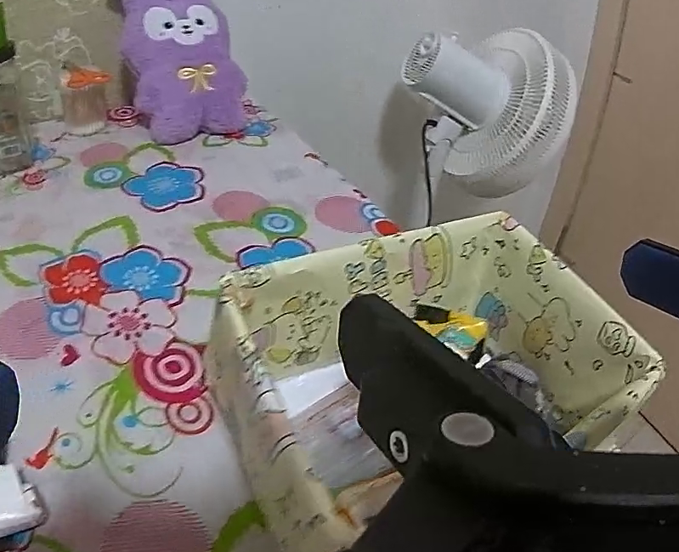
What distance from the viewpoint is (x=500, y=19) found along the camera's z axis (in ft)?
3.036

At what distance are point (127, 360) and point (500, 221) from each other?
10.21 inches

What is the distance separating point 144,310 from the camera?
36.0cm

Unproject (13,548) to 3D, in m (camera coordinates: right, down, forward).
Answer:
(-0.157, 0.149, 0.206)

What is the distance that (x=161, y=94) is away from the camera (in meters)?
0.536

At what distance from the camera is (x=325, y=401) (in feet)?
0.961

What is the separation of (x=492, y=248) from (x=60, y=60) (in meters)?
0.565

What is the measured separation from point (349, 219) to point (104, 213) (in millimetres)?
229

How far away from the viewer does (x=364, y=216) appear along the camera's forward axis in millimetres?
489

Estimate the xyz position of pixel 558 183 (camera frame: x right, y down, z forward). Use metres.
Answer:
(0.592, -0.225, 1.296)

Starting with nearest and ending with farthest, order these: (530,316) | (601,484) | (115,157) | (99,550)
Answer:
(601,484) → (99,550) → (530,316) → (115,157)

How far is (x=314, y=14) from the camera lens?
2.361 feet

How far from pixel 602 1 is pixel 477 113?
59.9 centimetres

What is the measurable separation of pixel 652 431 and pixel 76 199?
1444 mm

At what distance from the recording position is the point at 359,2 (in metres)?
0.747

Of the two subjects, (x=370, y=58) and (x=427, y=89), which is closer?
(x=427, y=89)

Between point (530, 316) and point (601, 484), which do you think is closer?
point (601, 484)

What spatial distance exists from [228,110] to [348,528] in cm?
51.4

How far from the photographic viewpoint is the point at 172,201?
47.2 cm

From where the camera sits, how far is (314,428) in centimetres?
27.8

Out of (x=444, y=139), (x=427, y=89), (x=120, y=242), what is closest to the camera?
(x=120, y=242)

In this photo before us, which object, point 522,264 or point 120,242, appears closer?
point 522,264

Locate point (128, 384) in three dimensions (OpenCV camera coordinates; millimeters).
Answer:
(-131, 72, 309)
